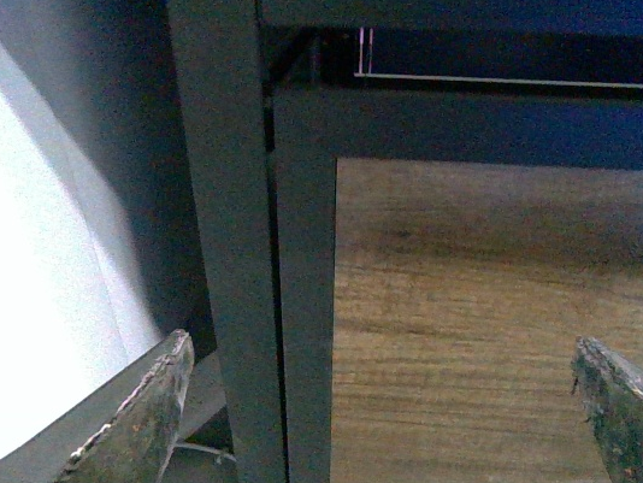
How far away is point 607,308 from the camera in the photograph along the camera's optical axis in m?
0.234

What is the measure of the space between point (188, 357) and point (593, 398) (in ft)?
0.270

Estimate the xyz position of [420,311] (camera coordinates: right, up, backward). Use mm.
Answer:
(51, -36, -245)

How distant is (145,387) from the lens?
80 mm

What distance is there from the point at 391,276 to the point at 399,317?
28mm

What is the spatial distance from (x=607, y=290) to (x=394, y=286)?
10.4 cm

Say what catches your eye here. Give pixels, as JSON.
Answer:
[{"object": "white block", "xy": [27, 269]}]

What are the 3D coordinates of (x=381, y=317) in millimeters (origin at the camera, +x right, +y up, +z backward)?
(31, -40, -249)

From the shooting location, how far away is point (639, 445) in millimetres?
78

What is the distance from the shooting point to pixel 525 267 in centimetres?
22.4

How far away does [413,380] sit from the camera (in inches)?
10.77

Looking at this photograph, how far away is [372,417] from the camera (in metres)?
0.292

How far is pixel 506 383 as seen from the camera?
269 mm

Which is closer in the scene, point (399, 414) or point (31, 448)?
point (31, 448)

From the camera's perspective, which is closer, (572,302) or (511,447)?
(572,302)

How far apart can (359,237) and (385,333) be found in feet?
0.209

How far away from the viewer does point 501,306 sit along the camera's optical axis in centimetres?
23.9
